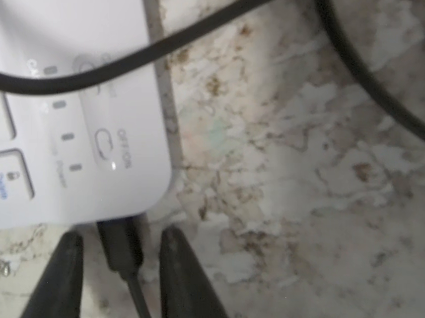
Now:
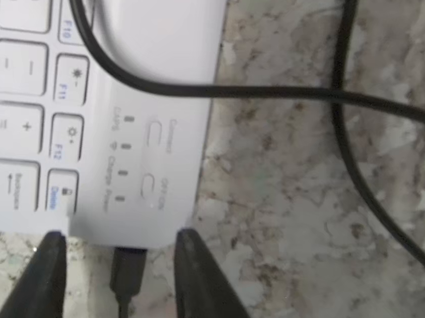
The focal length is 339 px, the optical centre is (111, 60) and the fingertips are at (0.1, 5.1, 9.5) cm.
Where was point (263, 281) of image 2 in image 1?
[251, 250]
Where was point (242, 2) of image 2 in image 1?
out of view
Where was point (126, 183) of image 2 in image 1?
[76, 148]
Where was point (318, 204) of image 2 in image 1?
[301, 149]
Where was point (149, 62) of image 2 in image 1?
[55, 19]
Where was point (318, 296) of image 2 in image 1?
[327, 257]
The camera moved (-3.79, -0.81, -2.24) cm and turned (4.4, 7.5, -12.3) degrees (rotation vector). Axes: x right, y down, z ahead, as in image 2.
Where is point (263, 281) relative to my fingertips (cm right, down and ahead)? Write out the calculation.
Match in image 1: (251, 250)
Lens distortion: small
Corrected for the turn = (251, 250) rotated by (-4.4, -7.5, 12.3) degrees = (161, 299)
Parallax in x = 161 − 263 = -102 px
Pixels from centre = 161 − 111 = 50 px
Depth = (focal length × move right − pixels from centre × move ahead) / parallax = (339 × (-3.79) − 50 × (-2.24)) / (-102) = (-1284.81 − (-112)) / (-102) = -1172.81 / (-102) = 11.5 cm
Right of the camera ≈ 5.2 cm
Down from the camera ≈ 7.0 cm
From the fingertips = (right, down, depth) − fingertips = (5.2, 7.0, 11.5) − (0.1, 5.1, 9.5) = (5.1, 1.9, 2.0) cm
Between the fingers? no
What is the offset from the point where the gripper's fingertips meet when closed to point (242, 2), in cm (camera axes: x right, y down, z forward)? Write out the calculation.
Match in image 1: out of view, so can't triangulate
Depth by eye ≈ 10.0 cm
Right of the camera = (x − centre x) × depth / focal length = (242 − 111) × 10.0 / 339 = 3.9 cm
Down from the camera = (y − centre y) × depth / focal length = (2 − 60) × 10.0 / 339 = -1.7 cm
From the fingertips = (right, down, depth) − fingertips = (3.9, -1.7, 10.0) − (0.1, 5.1, 9.5) = (3.8, -6.8, 0.5) cm
Between the fingers? no
